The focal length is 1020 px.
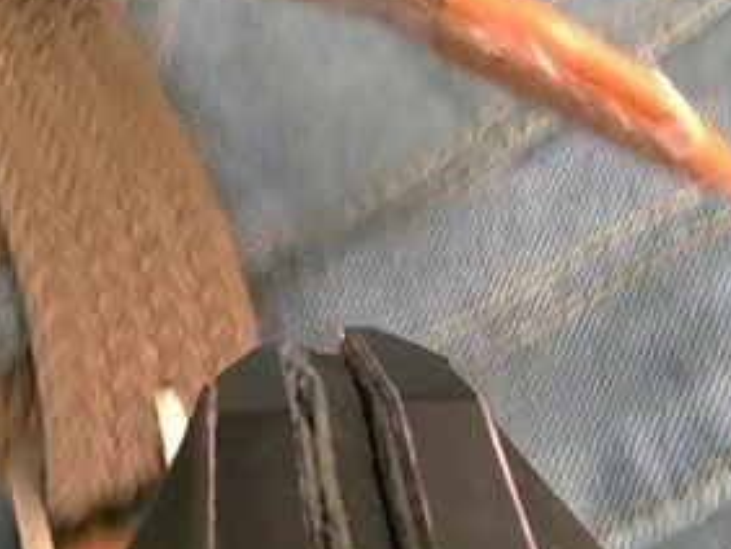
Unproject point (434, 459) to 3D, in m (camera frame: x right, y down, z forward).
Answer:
(0.005, 0.013, 0.070)

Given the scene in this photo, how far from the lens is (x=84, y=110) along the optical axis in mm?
155

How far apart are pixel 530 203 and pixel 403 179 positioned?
2.2 cm

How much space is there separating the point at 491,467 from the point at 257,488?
0.053ft

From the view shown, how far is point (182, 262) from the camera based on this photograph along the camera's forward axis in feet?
0.487

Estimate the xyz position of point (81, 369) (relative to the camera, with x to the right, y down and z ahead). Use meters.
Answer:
(-0.038, 0.013, 0.135)

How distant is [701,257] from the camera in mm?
169

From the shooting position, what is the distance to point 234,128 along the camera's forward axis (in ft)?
0.627

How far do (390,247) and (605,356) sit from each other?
0.130 feet

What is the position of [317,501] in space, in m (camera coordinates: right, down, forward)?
(-0.003, 0.015, 0.068)

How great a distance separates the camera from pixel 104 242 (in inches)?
5.71

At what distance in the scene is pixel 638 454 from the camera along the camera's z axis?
0.154 m

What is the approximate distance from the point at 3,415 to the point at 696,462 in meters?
0.100

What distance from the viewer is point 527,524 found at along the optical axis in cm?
6.7

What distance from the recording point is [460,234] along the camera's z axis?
0.176 m

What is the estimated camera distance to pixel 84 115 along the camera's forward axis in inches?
6.07

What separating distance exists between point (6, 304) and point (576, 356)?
3.44 inches

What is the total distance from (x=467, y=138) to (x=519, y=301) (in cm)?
3.4
